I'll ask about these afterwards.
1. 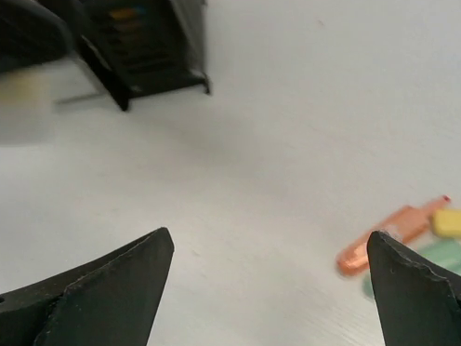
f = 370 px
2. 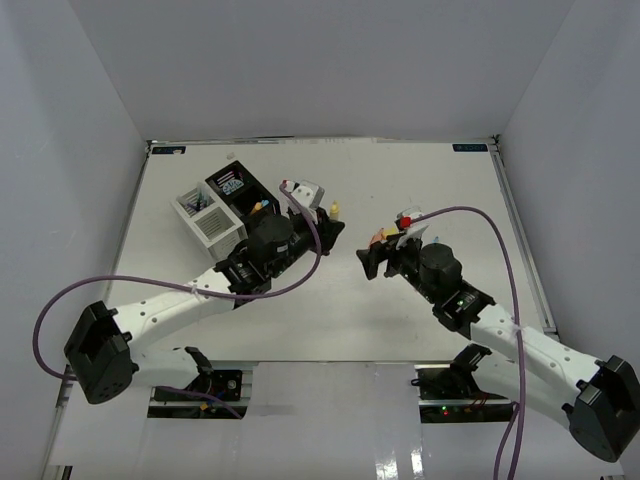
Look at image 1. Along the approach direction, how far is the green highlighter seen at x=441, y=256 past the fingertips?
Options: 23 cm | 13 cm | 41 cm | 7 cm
7 cm

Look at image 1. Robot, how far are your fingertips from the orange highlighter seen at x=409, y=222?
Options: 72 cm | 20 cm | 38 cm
20 cm

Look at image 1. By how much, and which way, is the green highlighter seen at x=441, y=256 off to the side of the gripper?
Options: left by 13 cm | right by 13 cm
right by 13 cm

